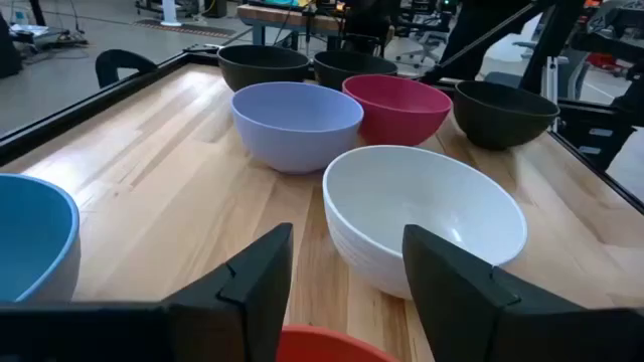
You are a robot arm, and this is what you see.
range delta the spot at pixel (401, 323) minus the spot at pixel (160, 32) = -407.1 cm
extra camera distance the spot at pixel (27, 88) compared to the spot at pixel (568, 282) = 224.9 cm
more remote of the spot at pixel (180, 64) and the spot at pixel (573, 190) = the spot at pixel (180, 64)
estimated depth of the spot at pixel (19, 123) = 210.3 cm
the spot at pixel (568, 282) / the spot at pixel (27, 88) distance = 350.1 cm
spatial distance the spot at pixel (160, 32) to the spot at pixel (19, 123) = 274.2 cm
